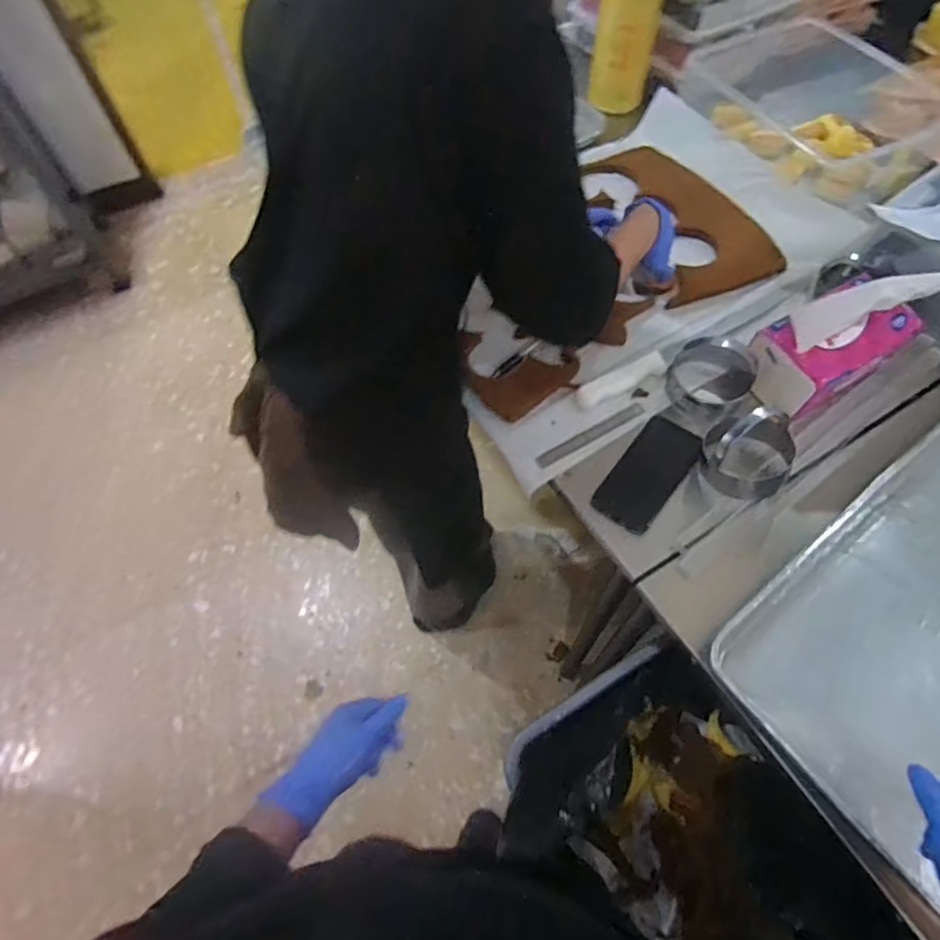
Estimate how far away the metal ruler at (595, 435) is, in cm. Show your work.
Edge pixels: (537, 464), (642, 406)
Physical size across the line of sight ≈ 16.1 cm
Size in pixels = sqrt((642 - 537)^2 + (464 - 406)^2) = 120 px
Focal length ≈ 570 px
Depth = focal length * physical size / size in pixels = 570 * 16.1 / 120 = 76.5 cm
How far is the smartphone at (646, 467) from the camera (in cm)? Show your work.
Edge pixels: (682, 425), (611, 522)
Physical size across the line of sight ≈ 14.9 cm
Size in pixels = sqrt((682 - 611)^2 + (522 - 425)^2) = 120 px
Depth = focal length * physical size / size in pixels = 570 * 14.9 / 120 = 70.8 cm
